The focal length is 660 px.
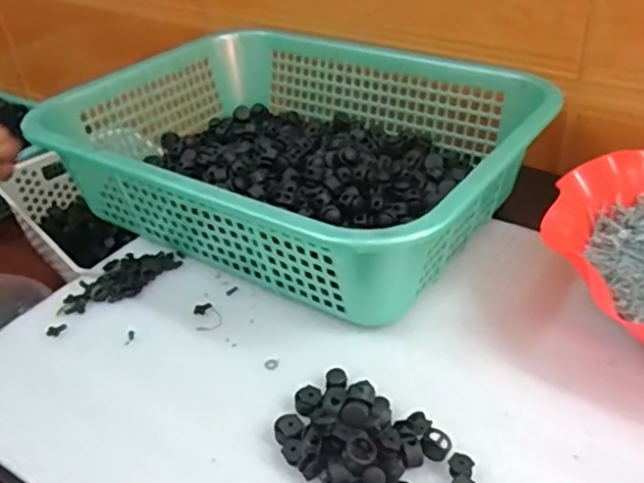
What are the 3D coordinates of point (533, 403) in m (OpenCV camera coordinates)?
(0.133, 0.102, 0.412)

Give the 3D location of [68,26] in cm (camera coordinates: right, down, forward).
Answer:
(-51.5, -43.8, 136.6)

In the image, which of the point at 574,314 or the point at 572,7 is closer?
the point at 574,314

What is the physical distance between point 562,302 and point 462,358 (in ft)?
0.31

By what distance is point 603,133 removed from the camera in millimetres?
618

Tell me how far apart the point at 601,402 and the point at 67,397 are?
0.34 m

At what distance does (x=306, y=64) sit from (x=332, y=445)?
0.46 meters

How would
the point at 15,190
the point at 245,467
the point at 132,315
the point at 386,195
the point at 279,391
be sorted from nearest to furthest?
the point at 245,467
the point at 279,391
the point at 132,315
the point at 386,195
the point at 15,190

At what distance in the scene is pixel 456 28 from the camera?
0.64 meters

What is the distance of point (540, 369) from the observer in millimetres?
434

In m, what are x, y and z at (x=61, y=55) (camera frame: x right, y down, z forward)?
(-0.540, -0.386, 1.395)

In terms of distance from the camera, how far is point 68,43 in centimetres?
139.3

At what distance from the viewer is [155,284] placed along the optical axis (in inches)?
20.77

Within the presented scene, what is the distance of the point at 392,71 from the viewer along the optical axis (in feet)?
2.17

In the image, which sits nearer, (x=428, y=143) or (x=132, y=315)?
(x=132, y=315)

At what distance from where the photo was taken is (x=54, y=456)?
1.340ft

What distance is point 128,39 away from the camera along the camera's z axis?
1474 millimetres

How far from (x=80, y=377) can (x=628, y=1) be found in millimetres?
514

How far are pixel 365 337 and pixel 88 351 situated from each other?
0.635ft

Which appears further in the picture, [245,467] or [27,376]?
[27,376]

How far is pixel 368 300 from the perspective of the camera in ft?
1.47

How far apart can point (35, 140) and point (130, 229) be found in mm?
102

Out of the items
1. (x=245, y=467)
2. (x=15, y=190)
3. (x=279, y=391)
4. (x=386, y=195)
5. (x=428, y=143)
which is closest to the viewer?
(x=245, y=467)
